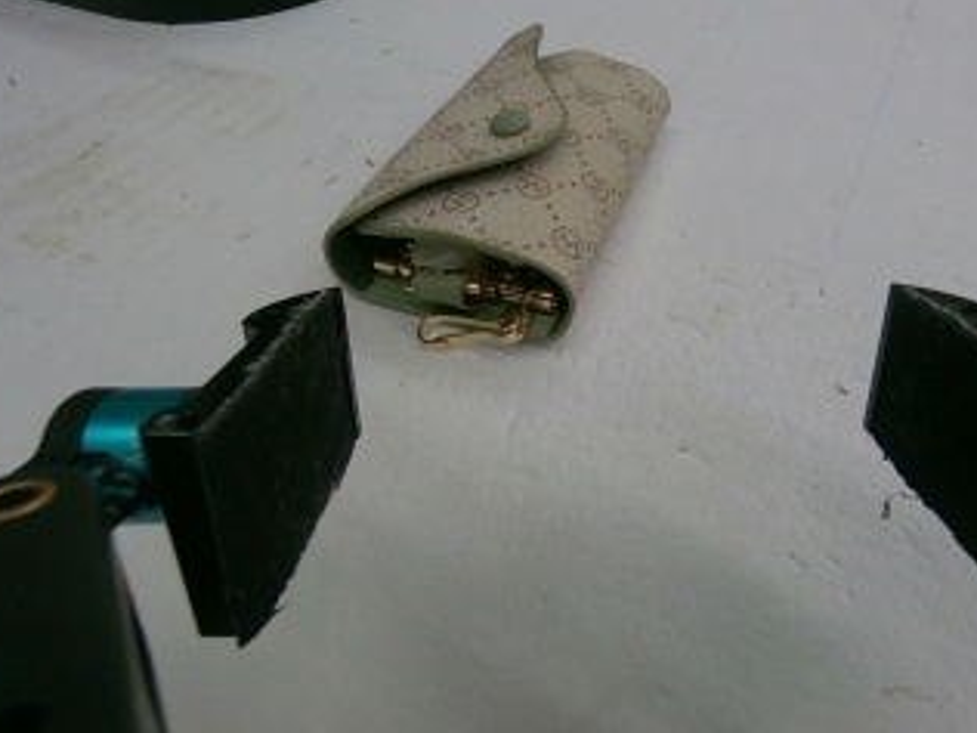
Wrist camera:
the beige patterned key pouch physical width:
54 mm.
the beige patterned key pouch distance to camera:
151 mm.
